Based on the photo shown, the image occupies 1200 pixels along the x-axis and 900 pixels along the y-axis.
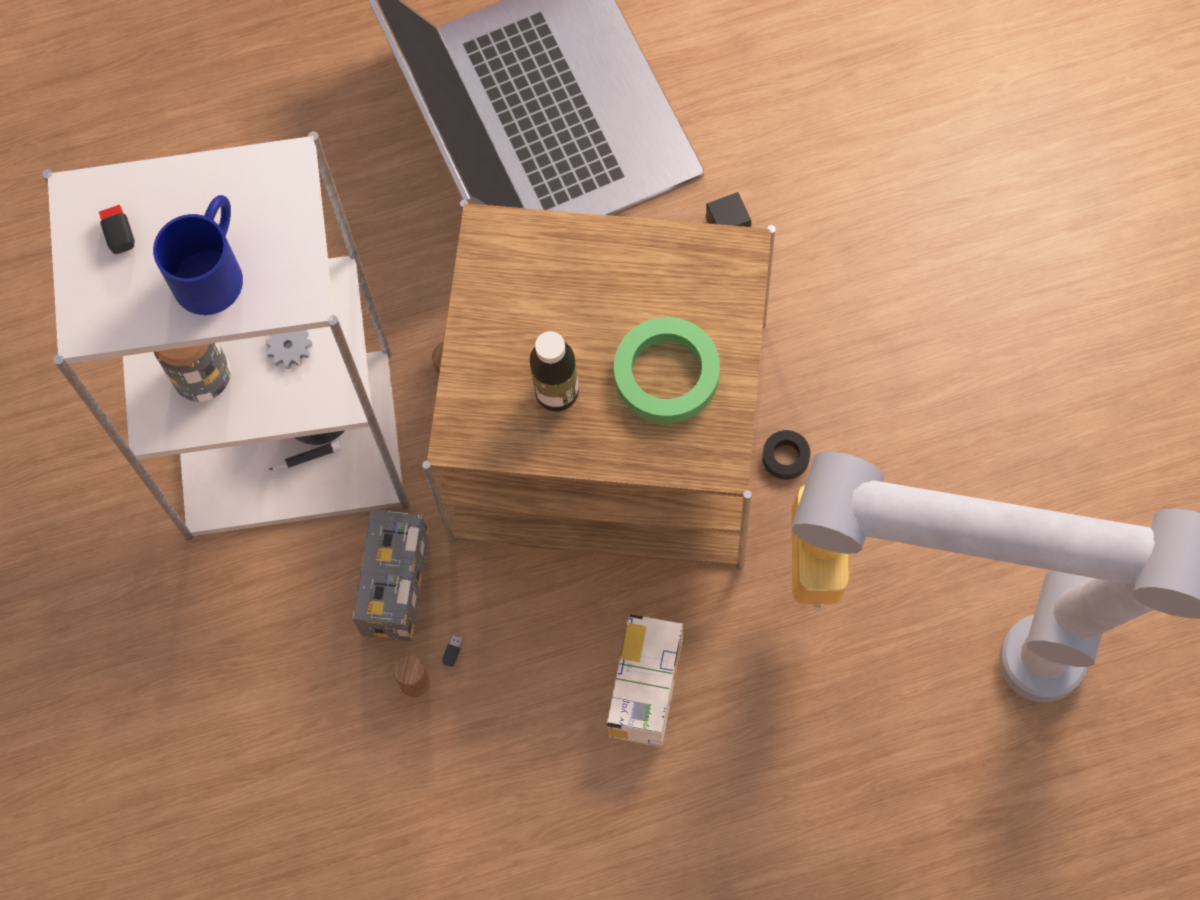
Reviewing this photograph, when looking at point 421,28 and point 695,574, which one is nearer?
point 695,574

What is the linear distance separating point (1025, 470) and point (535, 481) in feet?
1.960

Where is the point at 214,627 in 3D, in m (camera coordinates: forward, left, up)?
(2.511, 0.456, -0.210)

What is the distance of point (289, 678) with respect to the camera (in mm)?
2488

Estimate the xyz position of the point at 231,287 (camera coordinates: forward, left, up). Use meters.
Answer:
(2.001, 0.347, 0.153)

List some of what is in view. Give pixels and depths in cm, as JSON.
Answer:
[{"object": "plug", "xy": [116, 229], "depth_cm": 203.4}]

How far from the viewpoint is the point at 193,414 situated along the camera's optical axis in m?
2.288

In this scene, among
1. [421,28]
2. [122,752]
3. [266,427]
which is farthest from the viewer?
[421,28]

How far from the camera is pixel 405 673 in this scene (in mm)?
2420

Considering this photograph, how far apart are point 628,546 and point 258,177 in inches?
27.20

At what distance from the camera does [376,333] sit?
2549 millimetres

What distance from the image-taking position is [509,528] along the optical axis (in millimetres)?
2528

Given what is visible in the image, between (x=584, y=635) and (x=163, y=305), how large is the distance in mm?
708

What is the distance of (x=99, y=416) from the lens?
214.6 cm

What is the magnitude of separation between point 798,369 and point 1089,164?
462mm

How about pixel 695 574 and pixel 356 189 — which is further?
pixel 356 189

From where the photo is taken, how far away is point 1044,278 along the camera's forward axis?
262.3 centimetres

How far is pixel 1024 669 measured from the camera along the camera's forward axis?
2425 millimetres
